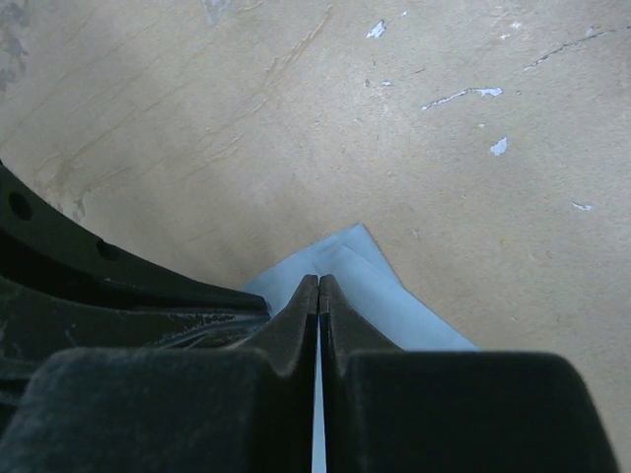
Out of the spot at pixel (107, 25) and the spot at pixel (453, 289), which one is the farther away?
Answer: the spot at pixel (107, 25)
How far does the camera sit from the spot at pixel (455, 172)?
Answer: 6.2 inches
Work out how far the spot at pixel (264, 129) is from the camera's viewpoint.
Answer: 7.3 inches
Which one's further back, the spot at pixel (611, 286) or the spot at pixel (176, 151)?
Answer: the spot at pixel (176, 151)
